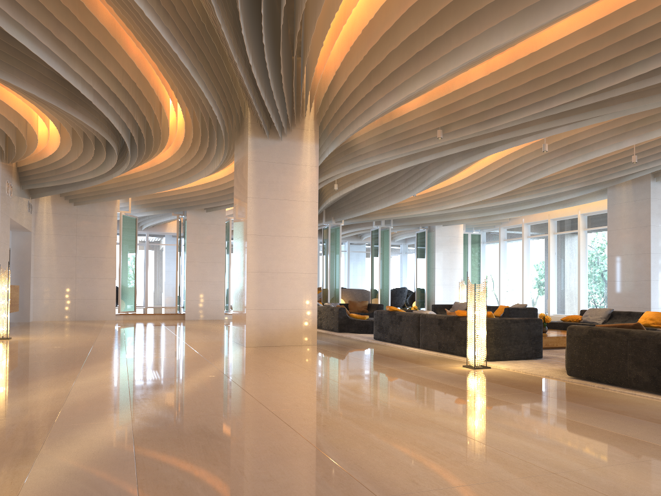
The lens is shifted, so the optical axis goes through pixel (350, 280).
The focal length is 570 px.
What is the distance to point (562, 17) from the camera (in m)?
6.05

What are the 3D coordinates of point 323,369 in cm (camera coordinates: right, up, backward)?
(-33, -106, -687)

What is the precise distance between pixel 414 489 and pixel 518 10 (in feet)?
15.2

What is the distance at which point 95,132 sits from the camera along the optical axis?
32.3 feet

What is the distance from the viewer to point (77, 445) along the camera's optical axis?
3393 millimetres

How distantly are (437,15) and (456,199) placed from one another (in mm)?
10809

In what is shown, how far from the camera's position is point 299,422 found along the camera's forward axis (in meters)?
4.05

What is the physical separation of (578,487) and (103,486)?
224 cm

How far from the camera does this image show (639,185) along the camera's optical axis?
43.6 ft

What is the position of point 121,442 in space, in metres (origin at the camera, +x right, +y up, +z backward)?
(-1.39, -0.98, -3.46)

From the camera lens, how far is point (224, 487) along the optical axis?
2676 millimetres

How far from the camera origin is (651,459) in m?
3.20

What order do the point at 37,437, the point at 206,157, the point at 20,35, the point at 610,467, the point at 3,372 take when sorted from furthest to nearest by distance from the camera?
the point at 206,157, the point at 3,372, the point at 20,35, the point at 37,437, the point at 610,467

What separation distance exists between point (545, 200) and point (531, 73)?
367 inches

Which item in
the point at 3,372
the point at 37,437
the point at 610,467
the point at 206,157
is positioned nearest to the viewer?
the point at 610,467

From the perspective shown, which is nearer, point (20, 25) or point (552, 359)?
point (20, 25)

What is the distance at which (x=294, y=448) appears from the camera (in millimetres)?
3362

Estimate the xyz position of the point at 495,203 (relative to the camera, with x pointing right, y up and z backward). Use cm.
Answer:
(424, 226, -1672)

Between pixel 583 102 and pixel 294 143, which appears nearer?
pixel 583 102

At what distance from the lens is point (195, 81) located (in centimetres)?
757

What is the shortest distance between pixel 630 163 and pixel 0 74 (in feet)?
37.1

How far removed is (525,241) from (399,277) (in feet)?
32.4
